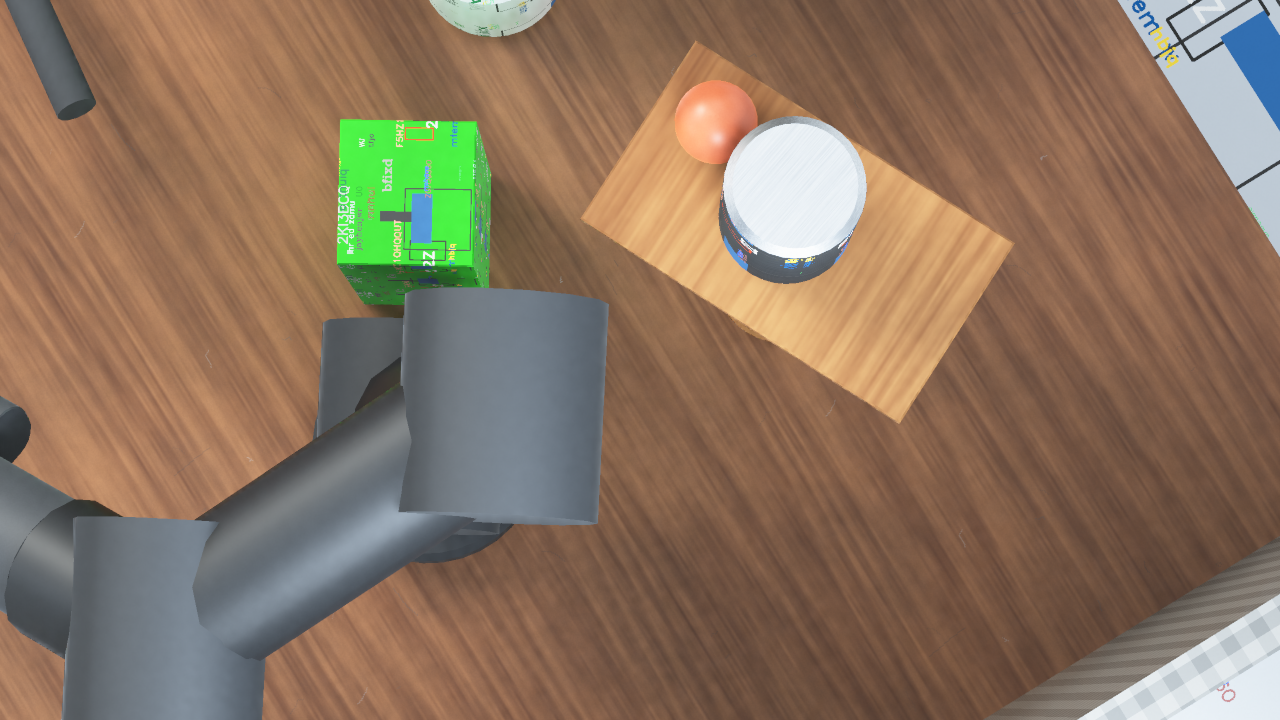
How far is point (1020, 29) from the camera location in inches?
86.72

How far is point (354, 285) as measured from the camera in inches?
82.34

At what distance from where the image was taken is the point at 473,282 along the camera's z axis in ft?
6.779

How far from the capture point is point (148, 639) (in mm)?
1837

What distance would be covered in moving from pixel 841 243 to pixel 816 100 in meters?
0.333

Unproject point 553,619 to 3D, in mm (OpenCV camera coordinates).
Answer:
(-46, 139, 2175)

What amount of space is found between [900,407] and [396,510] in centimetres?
28.6

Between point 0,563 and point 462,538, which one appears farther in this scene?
point 462,538

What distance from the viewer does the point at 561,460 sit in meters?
1.802

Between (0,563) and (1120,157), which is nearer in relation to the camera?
(0,563)

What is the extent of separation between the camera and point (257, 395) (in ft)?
7.170

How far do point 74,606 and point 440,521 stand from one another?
0.178 meters

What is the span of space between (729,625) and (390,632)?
18.2 cm

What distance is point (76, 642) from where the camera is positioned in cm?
185.8

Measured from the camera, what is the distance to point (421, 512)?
5.946 ft

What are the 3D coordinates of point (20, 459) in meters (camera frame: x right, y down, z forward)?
(-0.334, 0.054, 2.183)
